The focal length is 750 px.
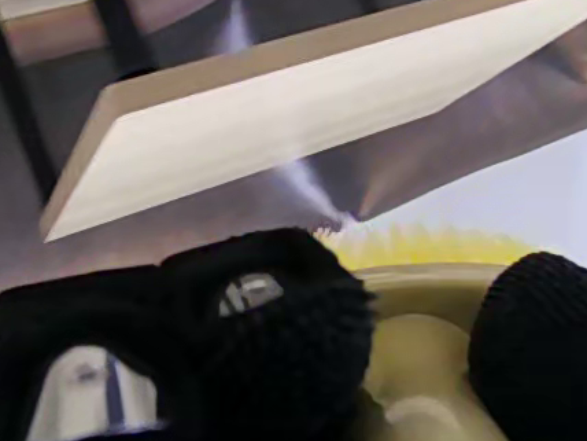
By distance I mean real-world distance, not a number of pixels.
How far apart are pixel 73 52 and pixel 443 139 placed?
28.4 cm

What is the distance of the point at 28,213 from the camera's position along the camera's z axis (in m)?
0.443

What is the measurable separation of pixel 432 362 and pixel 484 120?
0.567 meters

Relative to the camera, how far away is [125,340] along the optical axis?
0.192ft

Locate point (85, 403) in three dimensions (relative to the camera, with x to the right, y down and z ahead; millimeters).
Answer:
(-15, 14, 54)

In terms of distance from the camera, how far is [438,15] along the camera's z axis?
0.335 metres

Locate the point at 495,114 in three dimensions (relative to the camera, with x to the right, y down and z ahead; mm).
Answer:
(149, -81, 644)

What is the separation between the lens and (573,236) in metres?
0.634

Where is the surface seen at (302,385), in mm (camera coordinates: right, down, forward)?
(0, 14, 66)

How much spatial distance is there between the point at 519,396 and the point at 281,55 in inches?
8.82

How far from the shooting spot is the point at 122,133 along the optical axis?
28.4cm

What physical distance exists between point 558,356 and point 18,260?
0.397 m

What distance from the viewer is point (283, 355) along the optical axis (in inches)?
2.55

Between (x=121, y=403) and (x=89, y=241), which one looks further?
(x=89, y=241)

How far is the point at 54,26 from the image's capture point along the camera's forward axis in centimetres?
49.1

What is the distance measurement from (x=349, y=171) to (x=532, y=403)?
1.588 feet

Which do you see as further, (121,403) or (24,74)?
(24,74)

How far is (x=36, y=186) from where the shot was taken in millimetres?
444

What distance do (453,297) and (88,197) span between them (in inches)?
11.73

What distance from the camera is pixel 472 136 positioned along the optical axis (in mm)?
624
